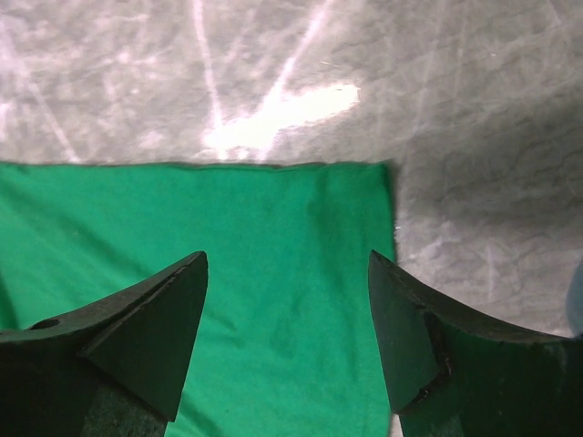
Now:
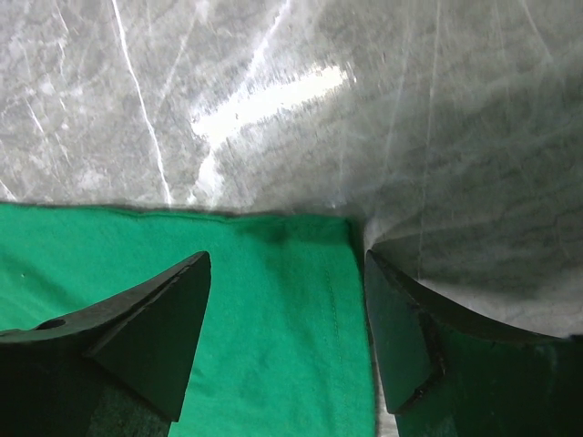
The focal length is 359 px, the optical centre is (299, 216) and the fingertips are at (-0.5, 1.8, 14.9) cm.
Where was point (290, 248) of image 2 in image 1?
[331, 193]
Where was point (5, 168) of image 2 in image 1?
[73, 132]
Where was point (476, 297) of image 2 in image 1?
[493, 236]
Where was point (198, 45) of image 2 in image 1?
[263, 17]
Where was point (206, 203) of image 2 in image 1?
[256, 157]
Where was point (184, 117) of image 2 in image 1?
[245, 80]
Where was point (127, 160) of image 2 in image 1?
[188, 120]
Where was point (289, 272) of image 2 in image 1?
[327, 217]
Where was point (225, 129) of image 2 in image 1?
[279, 90]
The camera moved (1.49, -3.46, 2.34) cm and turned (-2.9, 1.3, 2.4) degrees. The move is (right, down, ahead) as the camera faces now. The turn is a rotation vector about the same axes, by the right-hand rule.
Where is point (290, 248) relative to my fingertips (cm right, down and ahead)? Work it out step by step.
Same point in image 1: (331, 193)
Lens distortion: small
Without the rotation = (331, 193) rotated by (2.9, -1.3, -2.4) degrees = (322, 174)
Disparity in y = 174 − 248 = -74 px
Pixels from centre = 174 − 216 = -42 px
Depth = (focal length × move down − pixels from centre × move ahead) ÷ disparity = (359 × (-3.46) − (-42) × 2.34) ÷ (-74) = (-1242.14 − (-98.28)) ÷ (-74) = -1143.86 ÷ (-74) = 15.5 cm
Right of the camera = (x − centre x) × depth ÷ focal length = (290 − 299) × 15.5 ÷ 359 = -0.4 cm
Down from the camera = (y − centre y) × depth ÷ focal length = (248 − 216) × 15.5 ÷ 359 = 1.4 cm
From the fingertips = (right, down, depth) − fingertips = (-0.4, 1.4, 15.5) − (-0.5, 1.8, 14.9) = (0.1, -0.4, 0.6) cm
Would closing now pinch that exact spot? maybe
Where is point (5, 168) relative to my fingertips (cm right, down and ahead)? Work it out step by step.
Same point in image 1: (73, 132)
Lens distortion: small
Without the rotation = (73, 132) rotated by (2.9, -1.3, -2.4) degrees = (55, 121)
Disparity in x = 55 − 5 = 50 px
Pixels from centre = 55 − 299 = -244 px
Depth = (focal length × move right − pixels from centre × move ahead) ÷ disparity = (359 × 1.49 − (-244) × 2.34) ÷ 50 = (534.91 − (-570.96)) ÷ 50 = 1105.87 ÷ 50 = 22.1 cm
Right of the camera ≈ -18.3 cm
Down from the camera ≈ -3.0 cm
From the fingertips = (right, down, depth) − fingertips = (-18.3, -3.0, 22.1) − (-0.5, 1.8, 14.9) = (-17.8, -4.8, 7.2) cm
Would closing now pinch that exact spot? no
